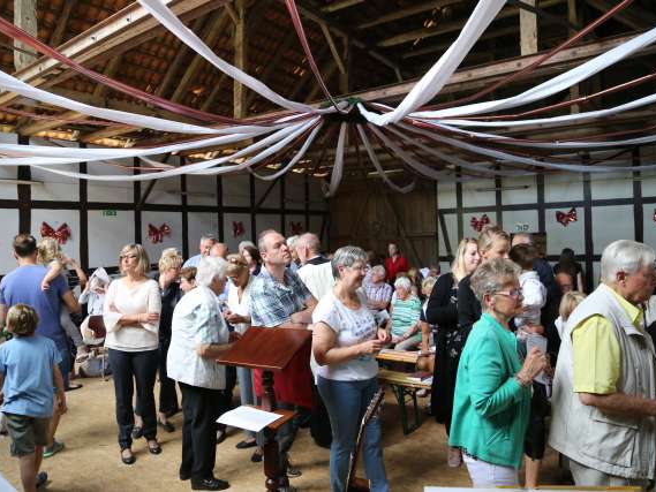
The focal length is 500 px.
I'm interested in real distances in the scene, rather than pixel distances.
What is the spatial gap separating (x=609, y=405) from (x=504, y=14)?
7866 mm

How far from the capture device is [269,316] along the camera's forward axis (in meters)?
3.19

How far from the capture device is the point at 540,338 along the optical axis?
329 centimetres

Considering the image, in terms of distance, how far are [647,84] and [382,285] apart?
6.36 meters

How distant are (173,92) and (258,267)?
525 cm

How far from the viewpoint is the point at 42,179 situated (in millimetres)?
7816

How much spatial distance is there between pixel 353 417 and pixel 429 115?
91.0 inches

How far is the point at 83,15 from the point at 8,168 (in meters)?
2.50

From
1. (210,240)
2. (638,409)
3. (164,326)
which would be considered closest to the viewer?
(638,409)

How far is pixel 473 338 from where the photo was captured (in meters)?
1.94

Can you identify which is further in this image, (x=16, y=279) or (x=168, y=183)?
(x=168, y=183)

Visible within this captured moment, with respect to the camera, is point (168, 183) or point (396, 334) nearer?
point (396, 334)

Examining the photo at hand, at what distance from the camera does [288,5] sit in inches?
89.0

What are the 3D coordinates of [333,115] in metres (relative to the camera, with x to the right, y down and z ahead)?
(0.05, -1.10, 4.27)

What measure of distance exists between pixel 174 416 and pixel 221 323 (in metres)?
2.11

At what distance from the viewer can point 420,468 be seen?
3.47m

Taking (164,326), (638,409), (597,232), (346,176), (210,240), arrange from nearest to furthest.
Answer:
(638,409) < (164,326) < (210,240) < (597,232) < (346,176)

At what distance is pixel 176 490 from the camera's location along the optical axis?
321 cm

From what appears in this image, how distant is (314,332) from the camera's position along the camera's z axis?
2477mm

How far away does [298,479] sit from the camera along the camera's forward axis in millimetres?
3339

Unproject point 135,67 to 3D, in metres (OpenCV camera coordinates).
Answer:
(-3.07, -2.85, 8.03)

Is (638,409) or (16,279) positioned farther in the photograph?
(16,279)

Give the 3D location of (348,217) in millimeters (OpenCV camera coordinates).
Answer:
(545, -756, 13201)
